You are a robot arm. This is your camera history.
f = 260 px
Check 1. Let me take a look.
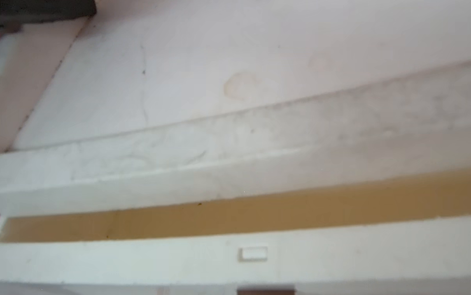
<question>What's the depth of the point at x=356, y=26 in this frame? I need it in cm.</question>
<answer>8.7 centimeters</answer>
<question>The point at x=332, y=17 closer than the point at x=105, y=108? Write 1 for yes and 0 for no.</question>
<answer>1</answer>
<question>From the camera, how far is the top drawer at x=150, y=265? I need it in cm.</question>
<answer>8.6 centimeters</answer>
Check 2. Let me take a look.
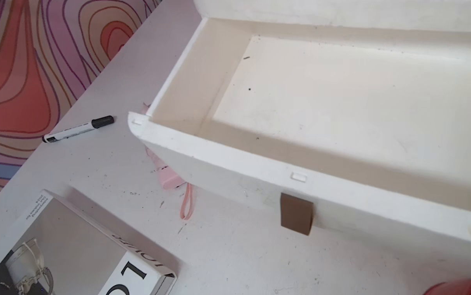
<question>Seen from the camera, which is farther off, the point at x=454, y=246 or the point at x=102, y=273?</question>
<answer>The point at x=102, y=273</answer>
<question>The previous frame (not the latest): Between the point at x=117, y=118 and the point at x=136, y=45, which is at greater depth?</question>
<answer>The point at x=136, y=45</answer>
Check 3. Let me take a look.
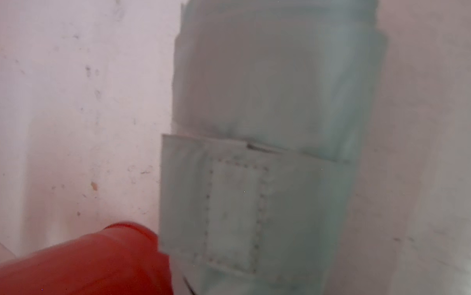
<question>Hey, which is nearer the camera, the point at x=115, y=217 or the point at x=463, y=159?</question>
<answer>The point at x=463, y=159</answer>
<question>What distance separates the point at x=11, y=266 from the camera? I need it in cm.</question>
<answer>10.6 centimeters</answer>
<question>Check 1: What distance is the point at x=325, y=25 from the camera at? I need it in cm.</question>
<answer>9.4 centimeters</answer>
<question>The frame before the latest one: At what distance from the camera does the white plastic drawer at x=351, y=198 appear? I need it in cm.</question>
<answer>13.4 centimeters</answer>
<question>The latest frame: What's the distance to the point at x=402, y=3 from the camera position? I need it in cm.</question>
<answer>8.1 centimeters</answer>
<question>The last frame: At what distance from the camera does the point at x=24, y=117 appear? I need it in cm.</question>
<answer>21.3 centimeters</answer>
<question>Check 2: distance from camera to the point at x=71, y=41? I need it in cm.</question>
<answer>65.9 centimeters</answer>
